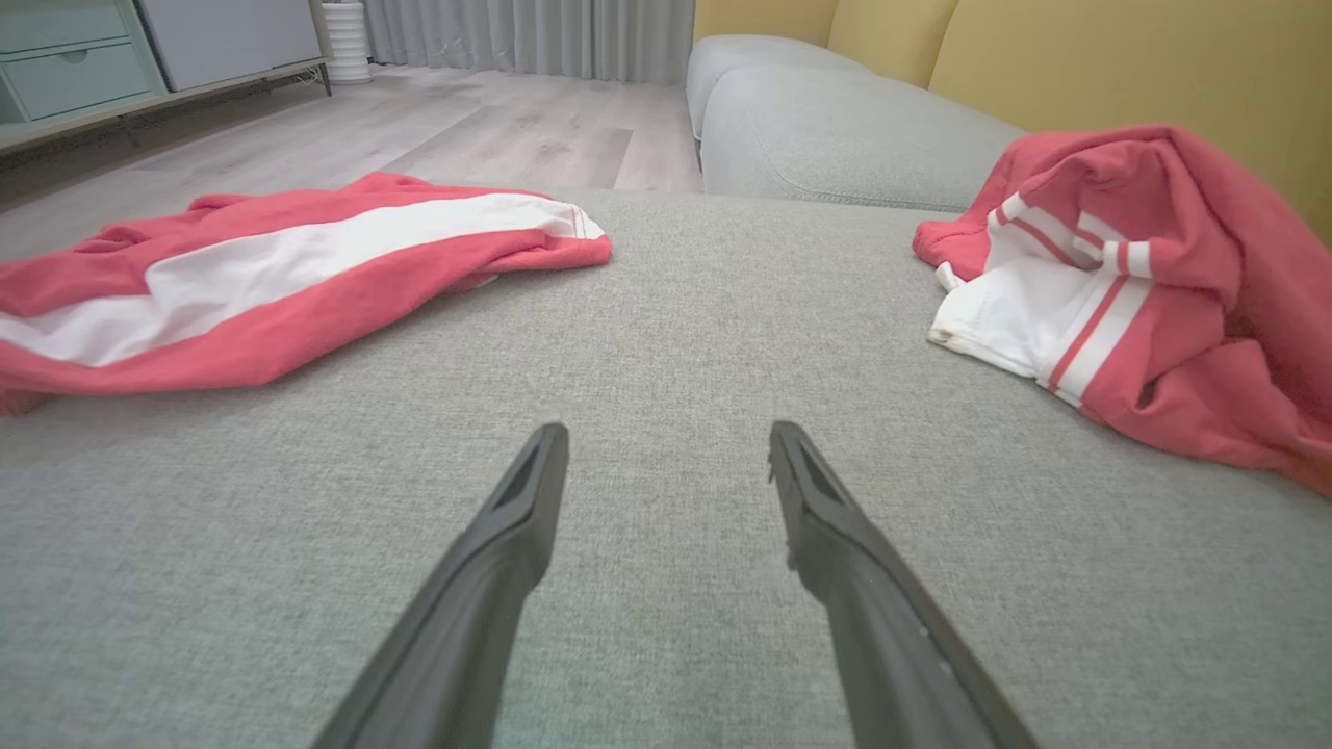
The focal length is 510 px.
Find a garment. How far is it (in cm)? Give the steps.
Pixel: (1135, 266)
Edges: (1097, 421), (1221, 153)
Apparent span = √((1221 − 1097)² + (421 − 153)²) = 295 px
Physical span ≈ 11.2 cm
Depth = focal length × physical span ÷ apparent span = 510 × 11.2 ÷ 295 = 19.4 cm
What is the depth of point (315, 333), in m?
0.192
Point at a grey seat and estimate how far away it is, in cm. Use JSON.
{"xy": [835, 136], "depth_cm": 68.0}
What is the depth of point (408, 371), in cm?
19.8
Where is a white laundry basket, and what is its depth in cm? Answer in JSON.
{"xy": [354, 48], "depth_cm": 250.9}
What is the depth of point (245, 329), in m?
0.187
